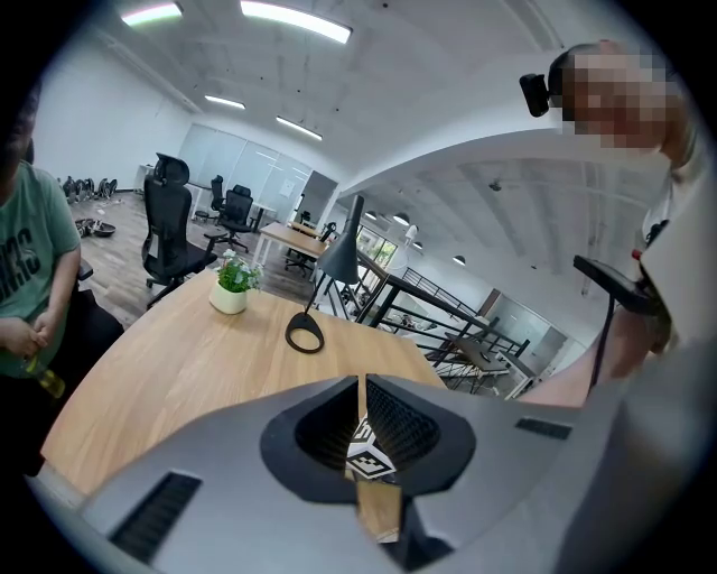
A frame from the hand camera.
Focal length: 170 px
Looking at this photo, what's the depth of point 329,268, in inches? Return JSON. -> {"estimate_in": 17.8}
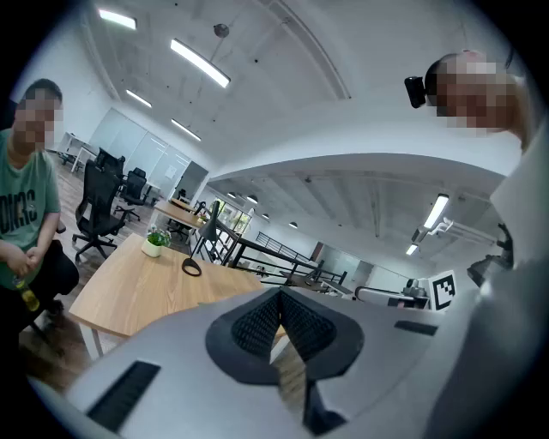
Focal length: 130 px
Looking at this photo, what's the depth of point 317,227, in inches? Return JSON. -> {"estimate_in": 249.0}
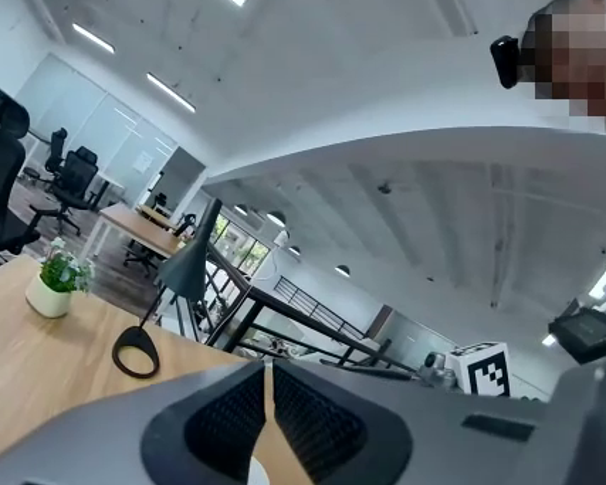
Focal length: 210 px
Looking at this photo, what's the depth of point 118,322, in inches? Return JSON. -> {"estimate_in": 19.9}
